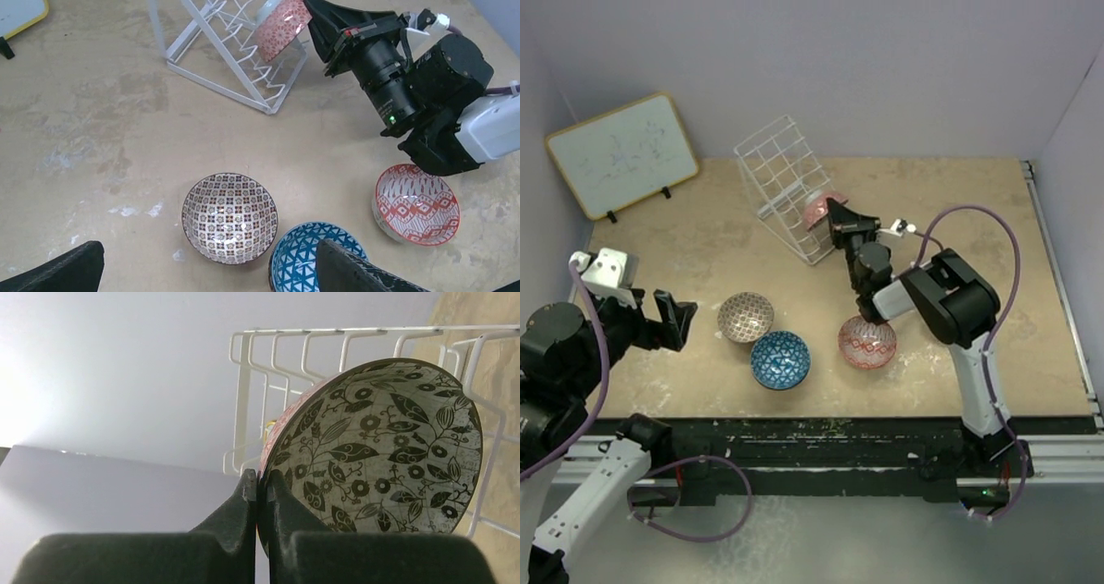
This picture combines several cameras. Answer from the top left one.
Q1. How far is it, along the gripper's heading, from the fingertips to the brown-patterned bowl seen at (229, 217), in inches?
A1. Approximately 8 in.

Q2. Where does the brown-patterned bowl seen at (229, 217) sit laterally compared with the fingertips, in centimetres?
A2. Roughly 1 cm to the right.

